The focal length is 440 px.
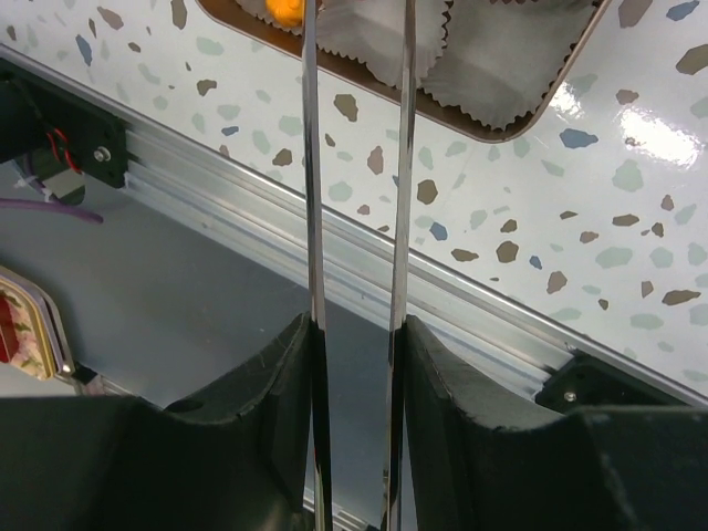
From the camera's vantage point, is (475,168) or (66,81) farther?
(66,81)

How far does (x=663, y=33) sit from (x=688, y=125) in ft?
0.16

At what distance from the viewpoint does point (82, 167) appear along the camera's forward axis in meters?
0.40

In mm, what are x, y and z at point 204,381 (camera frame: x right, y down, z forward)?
(-211, 144, 575)

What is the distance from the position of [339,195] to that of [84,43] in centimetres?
22.6

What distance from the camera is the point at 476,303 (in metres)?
0.34

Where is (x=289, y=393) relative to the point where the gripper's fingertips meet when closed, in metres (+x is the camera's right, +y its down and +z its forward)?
(-0.012, 0.005, -0.068)

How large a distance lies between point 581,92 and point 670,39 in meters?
0.04

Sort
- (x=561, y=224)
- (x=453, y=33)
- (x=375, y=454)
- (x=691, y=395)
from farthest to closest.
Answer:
(x=375, y=454) > (x=691, y=395) > (x=561, y=224) > (x=453, y=33)

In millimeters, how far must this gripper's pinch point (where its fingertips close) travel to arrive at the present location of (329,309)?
257

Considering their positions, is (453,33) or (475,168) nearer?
(453,33)

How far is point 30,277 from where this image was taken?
584 mm

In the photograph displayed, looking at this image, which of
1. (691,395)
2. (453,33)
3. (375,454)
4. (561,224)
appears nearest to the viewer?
(453,33)

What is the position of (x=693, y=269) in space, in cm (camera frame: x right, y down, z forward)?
(20.4, -0.2, 26.6)

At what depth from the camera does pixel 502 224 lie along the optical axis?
0.29 metres

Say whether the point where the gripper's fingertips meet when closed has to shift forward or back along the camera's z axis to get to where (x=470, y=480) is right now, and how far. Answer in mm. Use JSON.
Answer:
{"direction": "back", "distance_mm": 93}

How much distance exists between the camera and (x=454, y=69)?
0.24 metres

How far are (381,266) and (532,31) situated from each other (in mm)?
193

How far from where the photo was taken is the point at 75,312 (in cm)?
59.8

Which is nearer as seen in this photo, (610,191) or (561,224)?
(610,191)

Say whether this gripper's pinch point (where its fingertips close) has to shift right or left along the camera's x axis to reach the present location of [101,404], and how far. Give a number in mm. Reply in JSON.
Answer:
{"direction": "left", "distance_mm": 19}

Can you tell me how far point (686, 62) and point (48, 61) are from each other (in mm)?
442

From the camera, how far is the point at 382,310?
0.38 metres

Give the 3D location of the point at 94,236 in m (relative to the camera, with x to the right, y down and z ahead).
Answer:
(-0.294, -0.040, 0.473)

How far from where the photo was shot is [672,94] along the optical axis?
0.22 m

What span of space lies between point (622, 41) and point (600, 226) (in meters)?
0.10

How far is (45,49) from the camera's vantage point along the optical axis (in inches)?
13.52
